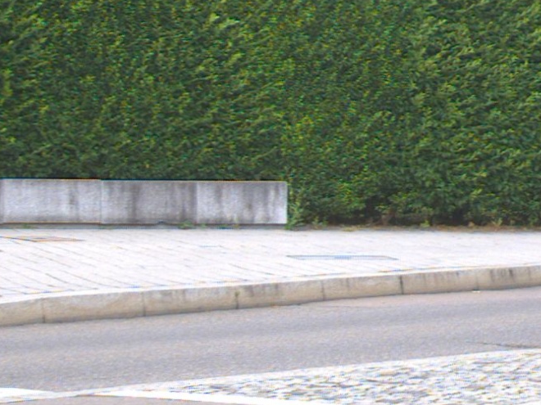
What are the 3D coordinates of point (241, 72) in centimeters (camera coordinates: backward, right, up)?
(-3019, -31, 139)

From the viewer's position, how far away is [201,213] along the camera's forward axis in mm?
29916

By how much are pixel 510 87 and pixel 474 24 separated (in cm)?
88

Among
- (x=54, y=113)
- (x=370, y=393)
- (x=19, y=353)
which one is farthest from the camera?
(x=54, y=113)

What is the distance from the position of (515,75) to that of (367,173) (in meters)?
1.98

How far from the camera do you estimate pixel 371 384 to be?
1537 cm

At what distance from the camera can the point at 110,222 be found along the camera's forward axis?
97.4 ft

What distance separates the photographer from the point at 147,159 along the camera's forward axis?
30.1 metres

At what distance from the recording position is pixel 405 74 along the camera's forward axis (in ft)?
101

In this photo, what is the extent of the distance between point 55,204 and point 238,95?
2.33 meters

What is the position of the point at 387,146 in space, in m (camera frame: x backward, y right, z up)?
(-30.86, 1.28, 0.62)

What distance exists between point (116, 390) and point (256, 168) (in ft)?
50.0

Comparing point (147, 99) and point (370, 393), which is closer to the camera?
point (370, 393)

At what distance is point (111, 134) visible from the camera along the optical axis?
29927 millimetres

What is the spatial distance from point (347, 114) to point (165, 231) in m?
2.81

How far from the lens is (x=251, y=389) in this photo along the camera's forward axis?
15.0 metres

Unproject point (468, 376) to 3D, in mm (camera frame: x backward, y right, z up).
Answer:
(-15818, 1116, -977)

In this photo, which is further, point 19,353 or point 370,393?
point 19,353

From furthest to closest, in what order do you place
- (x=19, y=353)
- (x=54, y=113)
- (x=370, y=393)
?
(x=54, y=113) → (x=19, y=353) → (x=370, y=393)

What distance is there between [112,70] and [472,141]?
4129 mm

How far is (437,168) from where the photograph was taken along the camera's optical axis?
3103 centimetres

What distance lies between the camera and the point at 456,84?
3102 centimetres

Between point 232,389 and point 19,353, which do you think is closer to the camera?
point 232,389
